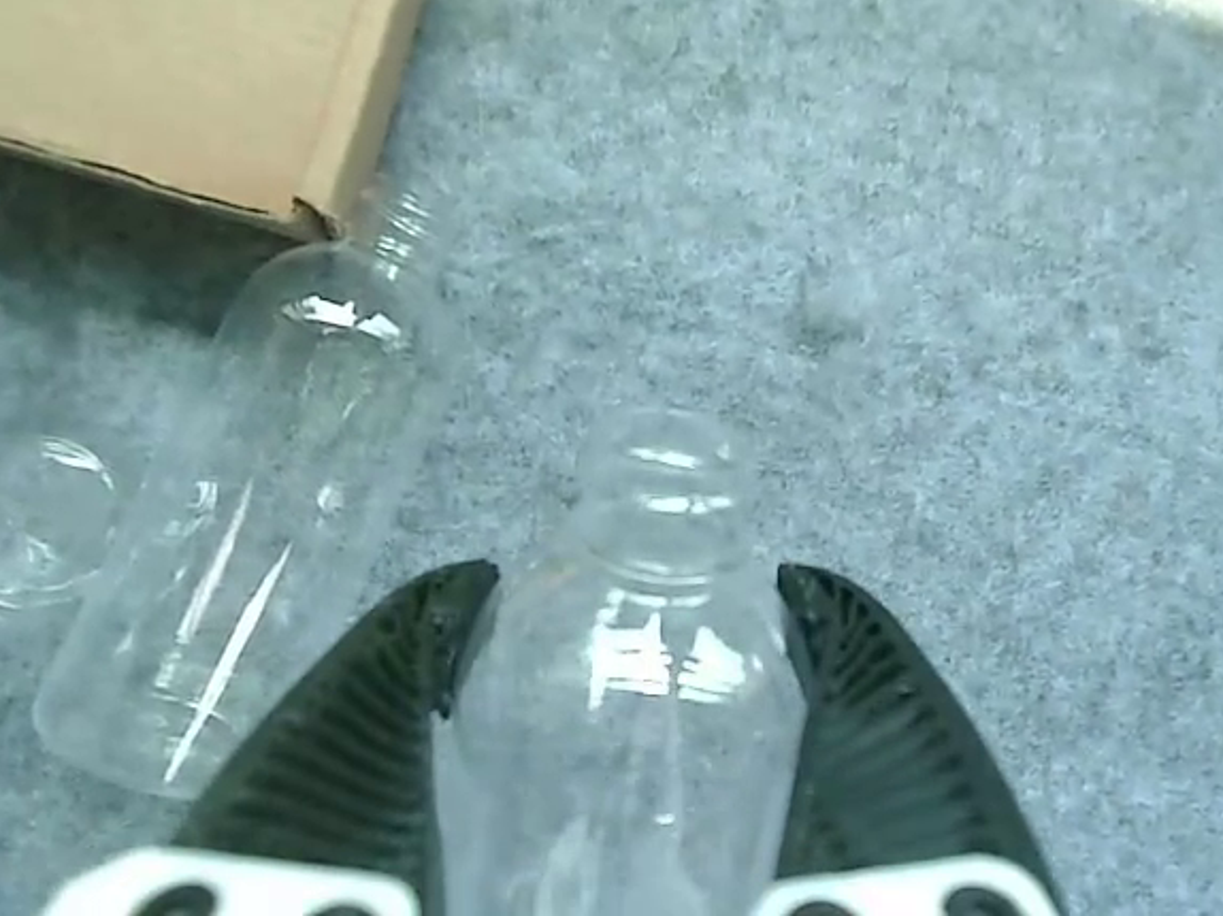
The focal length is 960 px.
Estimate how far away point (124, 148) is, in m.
0.185
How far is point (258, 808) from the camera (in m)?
0.080
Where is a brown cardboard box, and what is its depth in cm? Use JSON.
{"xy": [201, 47], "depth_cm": 18.9}
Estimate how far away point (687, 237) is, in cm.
20.8
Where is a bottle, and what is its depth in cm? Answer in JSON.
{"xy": [248, 537], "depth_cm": 19.1}
